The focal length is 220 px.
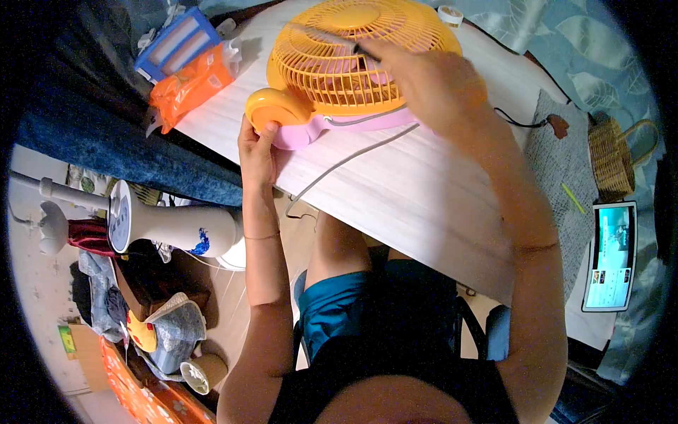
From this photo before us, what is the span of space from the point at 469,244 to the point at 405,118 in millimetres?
218

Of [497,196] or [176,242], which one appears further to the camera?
[176,242]

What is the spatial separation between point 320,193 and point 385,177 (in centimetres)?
9.8

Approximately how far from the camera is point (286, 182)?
32.9 centimetres

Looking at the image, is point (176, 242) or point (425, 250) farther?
point (176, 242)

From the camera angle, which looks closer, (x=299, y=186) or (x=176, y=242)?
(x=299, y=186)

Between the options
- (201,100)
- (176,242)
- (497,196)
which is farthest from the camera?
(176,242)

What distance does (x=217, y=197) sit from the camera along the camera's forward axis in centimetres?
78.3

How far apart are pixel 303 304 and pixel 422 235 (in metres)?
0.412

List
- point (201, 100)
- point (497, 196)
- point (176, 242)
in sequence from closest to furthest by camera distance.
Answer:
point (497, 196) → point (201, 100) → point (176, 242)

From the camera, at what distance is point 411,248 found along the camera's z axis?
289 millimetres

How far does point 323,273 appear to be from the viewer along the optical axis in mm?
541

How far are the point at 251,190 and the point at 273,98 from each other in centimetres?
13.4

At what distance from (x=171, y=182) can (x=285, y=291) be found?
1.736 feet

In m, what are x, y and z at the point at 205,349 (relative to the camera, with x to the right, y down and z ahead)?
(-0.983, 1.011, 1.090)

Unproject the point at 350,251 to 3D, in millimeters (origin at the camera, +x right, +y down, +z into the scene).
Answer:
(23, 103, 523)

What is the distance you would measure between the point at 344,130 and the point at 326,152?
46 mm

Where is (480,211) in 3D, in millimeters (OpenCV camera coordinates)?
(204, 3, 271)

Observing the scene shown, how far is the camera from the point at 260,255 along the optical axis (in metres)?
0.323

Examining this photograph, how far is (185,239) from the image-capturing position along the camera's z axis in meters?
0.962

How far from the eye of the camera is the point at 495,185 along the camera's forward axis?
10.51 inches

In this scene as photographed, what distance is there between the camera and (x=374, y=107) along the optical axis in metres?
0.246

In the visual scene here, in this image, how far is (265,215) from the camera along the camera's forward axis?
0.315 meters
